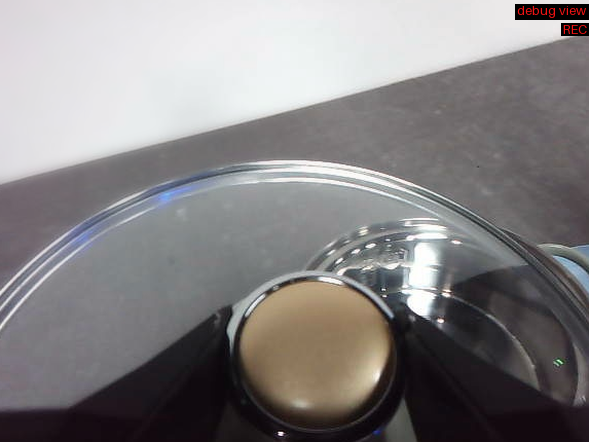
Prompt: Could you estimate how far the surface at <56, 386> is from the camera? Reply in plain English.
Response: 16.2 centimeters.

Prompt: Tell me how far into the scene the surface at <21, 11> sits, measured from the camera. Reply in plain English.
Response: The depth is 64.6 centimeters.

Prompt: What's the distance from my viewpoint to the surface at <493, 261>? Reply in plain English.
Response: 17.6 centimeters.

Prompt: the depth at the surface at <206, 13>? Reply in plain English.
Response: Roughly 71.9 centimeters.

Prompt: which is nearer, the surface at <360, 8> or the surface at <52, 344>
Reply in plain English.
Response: I'd say the surface at <52, 344>.

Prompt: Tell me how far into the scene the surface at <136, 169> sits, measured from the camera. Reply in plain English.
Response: The camera is 79.0 centimeters from the surface at <136, 169>.

